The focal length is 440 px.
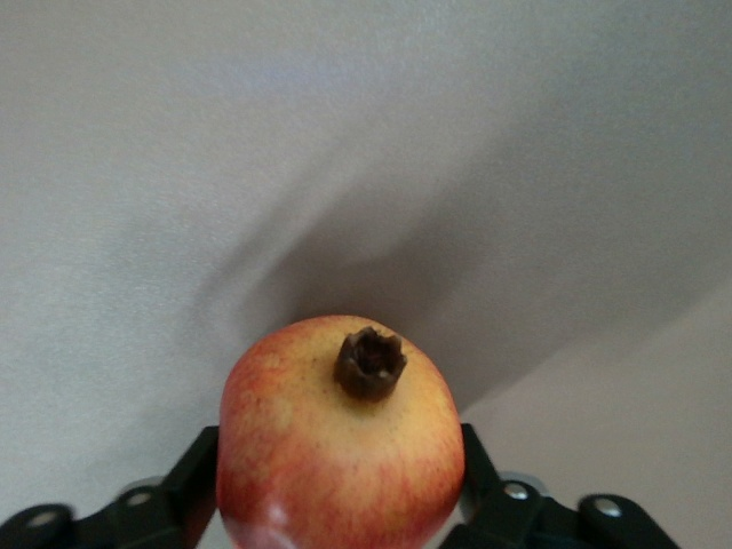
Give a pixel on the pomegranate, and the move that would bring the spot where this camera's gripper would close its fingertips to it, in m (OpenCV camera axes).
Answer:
(340, 439), offset (0.004, -0.020, -0.056)

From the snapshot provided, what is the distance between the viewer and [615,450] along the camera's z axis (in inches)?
7.21

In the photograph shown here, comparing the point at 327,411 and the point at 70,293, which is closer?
the point at 327,411

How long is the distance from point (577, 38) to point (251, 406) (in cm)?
14.4

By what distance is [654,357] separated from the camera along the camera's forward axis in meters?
0.169

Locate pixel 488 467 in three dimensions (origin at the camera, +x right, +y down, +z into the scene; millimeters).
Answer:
(33, 53, 121)

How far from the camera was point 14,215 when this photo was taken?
5.90 inches

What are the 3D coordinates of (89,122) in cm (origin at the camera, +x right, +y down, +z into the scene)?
(-9.0, -4.9, 14.1)

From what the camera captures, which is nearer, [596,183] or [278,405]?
[278,405]

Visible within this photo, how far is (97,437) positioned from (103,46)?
5.79 inches

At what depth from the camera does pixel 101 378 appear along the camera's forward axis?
0.560ft

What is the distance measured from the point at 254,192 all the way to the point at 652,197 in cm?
13.6

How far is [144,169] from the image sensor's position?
0.479ft

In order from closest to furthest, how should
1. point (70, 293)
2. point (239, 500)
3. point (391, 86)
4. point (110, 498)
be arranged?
point (239, 500) → point (391, 86) → point (70, 293) → point (110, 498)

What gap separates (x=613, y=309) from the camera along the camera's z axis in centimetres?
16.3

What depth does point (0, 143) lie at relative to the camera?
0.467ft

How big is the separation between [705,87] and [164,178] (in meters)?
0.177

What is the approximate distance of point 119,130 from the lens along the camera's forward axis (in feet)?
0.465
